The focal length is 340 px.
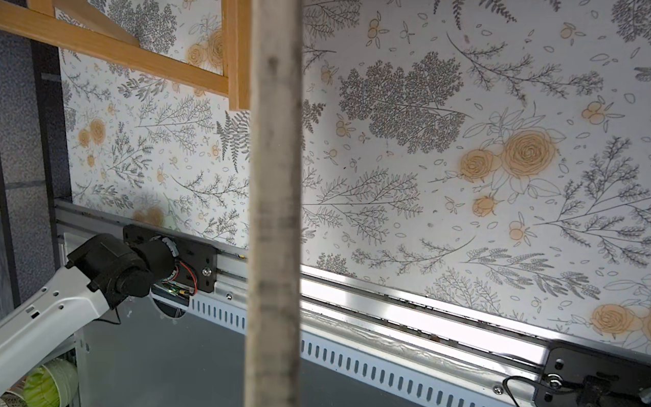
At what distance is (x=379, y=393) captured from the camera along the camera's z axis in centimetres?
43.7

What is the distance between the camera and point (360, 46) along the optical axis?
0.40 metres

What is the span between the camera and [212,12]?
0.45m

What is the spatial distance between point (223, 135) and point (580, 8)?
0.37 metres

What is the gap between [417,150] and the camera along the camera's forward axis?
390mm

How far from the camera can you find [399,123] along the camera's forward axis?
1.285ft

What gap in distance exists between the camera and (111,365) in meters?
0.62

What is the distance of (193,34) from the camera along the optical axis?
460mm

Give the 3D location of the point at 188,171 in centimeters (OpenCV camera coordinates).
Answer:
(-20.6, -4.5, 49.2)

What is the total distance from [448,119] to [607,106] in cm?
11.8

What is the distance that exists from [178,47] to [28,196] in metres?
0.42

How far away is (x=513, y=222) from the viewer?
0.37m

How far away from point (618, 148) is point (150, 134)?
545 mm

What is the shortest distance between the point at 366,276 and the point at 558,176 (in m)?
0.20

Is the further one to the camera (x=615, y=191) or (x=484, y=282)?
(x=484, y=282)

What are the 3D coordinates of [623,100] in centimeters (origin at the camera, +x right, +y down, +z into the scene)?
(23.8, -7.6, 33.7)

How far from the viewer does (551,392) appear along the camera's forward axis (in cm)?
35.3

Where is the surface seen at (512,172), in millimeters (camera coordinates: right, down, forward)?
(172, -25, 366)

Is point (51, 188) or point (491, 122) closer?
point (491, 122)

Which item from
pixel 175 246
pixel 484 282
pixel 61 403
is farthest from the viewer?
pixel 61 403

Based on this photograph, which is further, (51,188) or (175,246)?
(51,188)

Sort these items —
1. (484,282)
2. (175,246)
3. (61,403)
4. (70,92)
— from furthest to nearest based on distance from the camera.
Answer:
(61,403) > (70,92) > (175,246) > (484,282)

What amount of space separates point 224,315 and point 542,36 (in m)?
0.48
